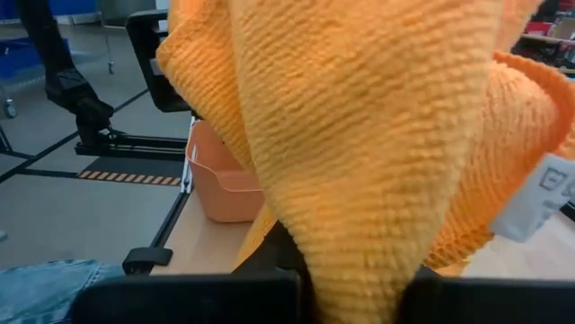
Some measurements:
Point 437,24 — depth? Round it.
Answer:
6cm
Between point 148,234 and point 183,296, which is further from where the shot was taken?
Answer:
Point 148,234
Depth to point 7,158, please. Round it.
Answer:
211cm
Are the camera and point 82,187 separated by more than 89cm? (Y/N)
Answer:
Y
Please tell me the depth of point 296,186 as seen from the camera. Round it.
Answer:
8cm
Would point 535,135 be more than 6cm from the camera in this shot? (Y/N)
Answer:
Y
